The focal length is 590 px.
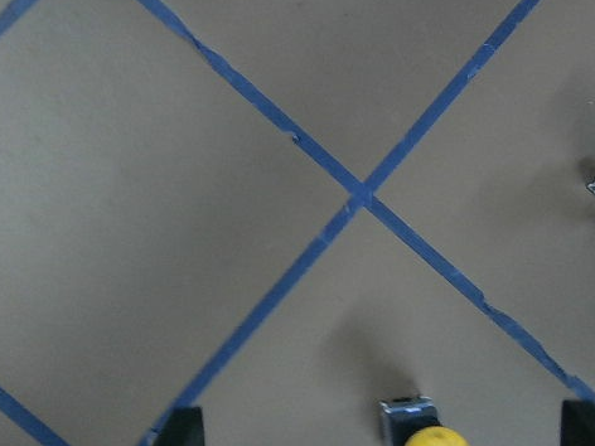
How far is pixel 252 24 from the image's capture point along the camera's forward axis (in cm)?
38.3

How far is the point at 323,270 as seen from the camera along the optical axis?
14.95 inches

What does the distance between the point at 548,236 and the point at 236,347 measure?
21.9 cm

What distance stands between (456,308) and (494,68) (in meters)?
0.16

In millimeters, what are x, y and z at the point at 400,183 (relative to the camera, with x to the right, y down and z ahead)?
(68, -26, 384)

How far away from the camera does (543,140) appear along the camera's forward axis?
38.9 cm

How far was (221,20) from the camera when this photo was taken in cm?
38.2

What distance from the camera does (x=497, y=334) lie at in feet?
1.26

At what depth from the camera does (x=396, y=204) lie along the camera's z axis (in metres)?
0.38

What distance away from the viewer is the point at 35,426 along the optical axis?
369 mm

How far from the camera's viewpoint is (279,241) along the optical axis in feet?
1.24

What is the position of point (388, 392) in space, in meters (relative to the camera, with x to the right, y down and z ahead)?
(0.059, 0.109, 0.379)

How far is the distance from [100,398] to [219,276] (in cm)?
10.3

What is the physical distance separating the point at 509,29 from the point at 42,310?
355 millimetres

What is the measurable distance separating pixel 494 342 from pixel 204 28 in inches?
11.02

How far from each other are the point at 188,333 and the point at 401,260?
0.471ft

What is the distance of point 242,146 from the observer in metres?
0.38

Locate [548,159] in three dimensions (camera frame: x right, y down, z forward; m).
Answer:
(0.171, -0.043, 0.388)
